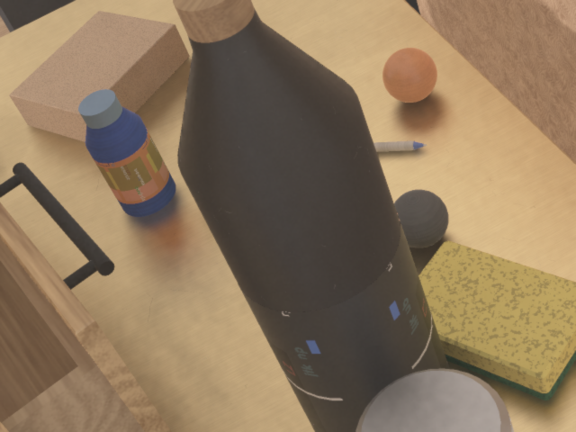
| pixel [401, 134] z-depth | 0.81 m |
| the ball seen at [409, 75] distance from viewpoint | 0.80 m |
| direct distance the ball seen at [409, 75]–the sponge seen at [502, 318] | 0.24 m |
| true distance the bottle seen at [301, 213] to pixel [477, 386] | 0.12 m |
| depth gap pixel [429, 135] vs pixel [360, 325] | 0.29 m |
